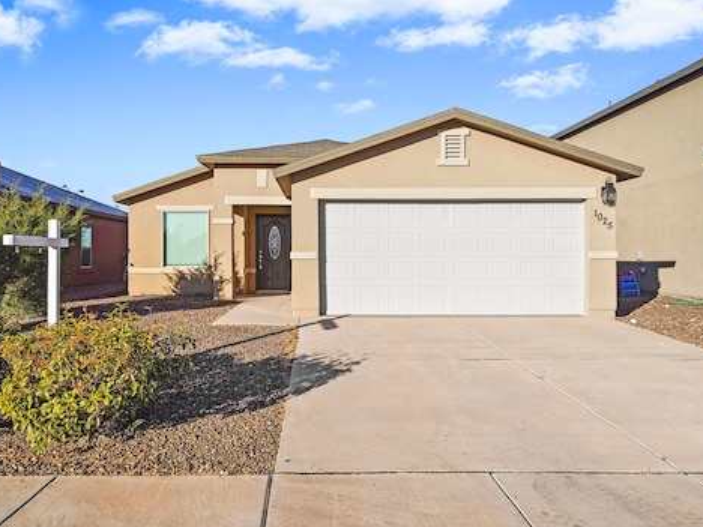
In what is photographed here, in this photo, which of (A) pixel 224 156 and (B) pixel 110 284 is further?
(B) pixel 110 284

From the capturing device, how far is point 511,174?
41.1 ft

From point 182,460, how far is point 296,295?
307 inches

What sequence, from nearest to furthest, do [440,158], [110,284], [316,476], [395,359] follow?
1. [316,476]
2. [395,359]
3. [440,158]
4. [110,284]

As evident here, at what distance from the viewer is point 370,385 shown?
7004 millimetres

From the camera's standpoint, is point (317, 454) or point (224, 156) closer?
point (317, 454)

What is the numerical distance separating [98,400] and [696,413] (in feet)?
17.4

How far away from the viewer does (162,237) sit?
1693 centimetres

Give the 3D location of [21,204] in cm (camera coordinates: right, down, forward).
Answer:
(-663, -118, 1235)

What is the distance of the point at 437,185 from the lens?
12449 millimetres

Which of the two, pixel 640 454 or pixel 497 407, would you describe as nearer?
pixel 640 454

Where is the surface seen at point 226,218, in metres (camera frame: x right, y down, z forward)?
(-3.27, -1.17, 16.28)

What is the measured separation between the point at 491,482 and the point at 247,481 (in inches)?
65.4

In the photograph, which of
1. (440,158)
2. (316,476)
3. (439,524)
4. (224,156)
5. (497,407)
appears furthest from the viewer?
(224,156)

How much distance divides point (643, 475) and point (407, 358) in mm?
4141

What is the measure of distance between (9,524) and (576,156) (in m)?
11.5

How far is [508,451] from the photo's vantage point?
195 inches

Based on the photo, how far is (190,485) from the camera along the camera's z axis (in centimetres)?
412

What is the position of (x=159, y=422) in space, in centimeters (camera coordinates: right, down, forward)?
(-167, 139, 540)

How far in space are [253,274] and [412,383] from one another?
36.5 feet

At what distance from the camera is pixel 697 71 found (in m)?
16.0

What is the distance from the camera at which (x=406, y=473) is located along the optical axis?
445 centimetres

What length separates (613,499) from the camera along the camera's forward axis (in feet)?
13.5
